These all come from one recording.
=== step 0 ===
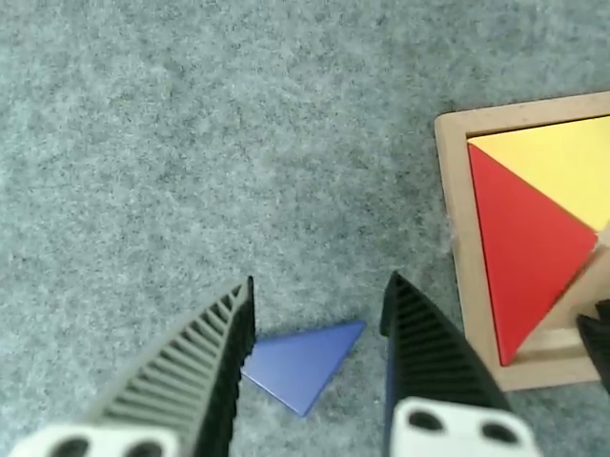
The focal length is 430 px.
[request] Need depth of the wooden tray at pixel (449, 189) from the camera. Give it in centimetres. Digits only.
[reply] 19.1
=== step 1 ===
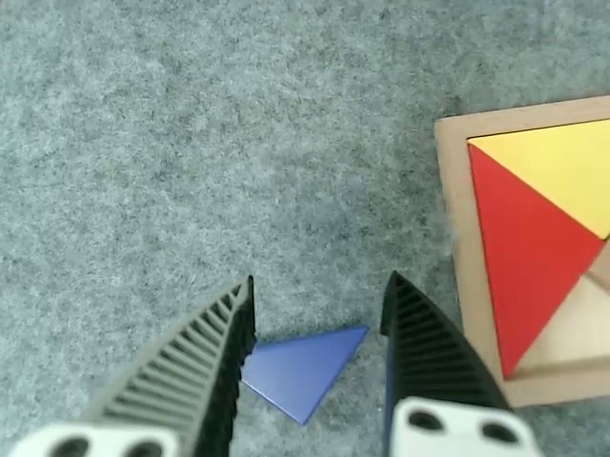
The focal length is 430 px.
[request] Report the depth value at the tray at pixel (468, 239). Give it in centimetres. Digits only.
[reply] 18.2
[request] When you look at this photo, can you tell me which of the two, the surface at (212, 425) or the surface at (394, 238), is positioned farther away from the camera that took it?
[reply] surface at (394, 238)
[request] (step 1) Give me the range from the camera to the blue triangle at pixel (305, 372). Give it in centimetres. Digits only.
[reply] 17.9
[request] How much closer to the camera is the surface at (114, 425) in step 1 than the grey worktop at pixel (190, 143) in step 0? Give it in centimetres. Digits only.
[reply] 12.8
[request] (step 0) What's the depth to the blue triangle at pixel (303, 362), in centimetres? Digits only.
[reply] 18.6
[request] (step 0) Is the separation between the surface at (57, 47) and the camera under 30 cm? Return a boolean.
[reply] True
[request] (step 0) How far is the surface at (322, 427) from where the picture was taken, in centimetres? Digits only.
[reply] 19.3
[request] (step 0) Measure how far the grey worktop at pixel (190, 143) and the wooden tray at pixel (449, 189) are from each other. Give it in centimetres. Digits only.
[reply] 12.0
